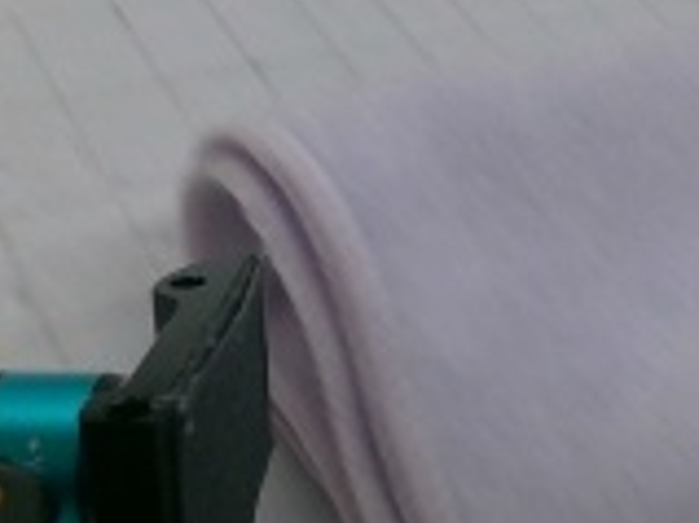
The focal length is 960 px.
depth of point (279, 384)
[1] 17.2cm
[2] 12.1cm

2

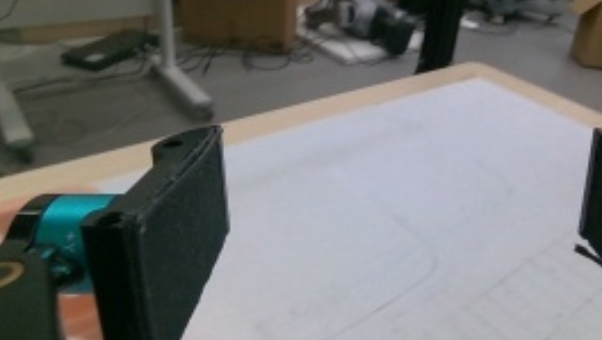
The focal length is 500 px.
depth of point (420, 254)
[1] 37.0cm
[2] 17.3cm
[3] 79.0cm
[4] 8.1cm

1

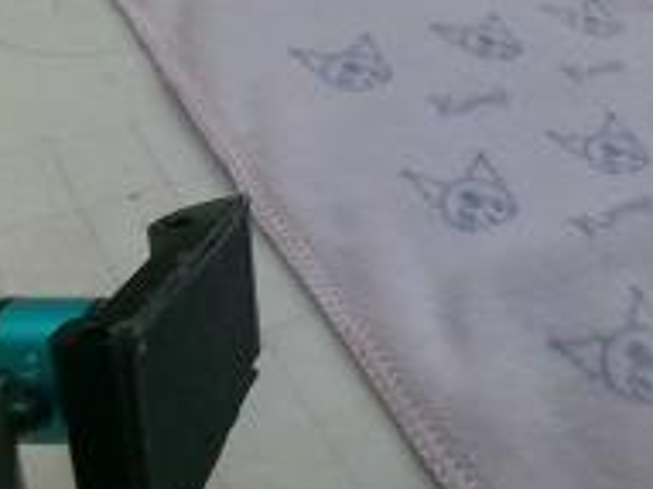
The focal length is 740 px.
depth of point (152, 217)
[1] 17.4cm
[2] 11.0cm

1

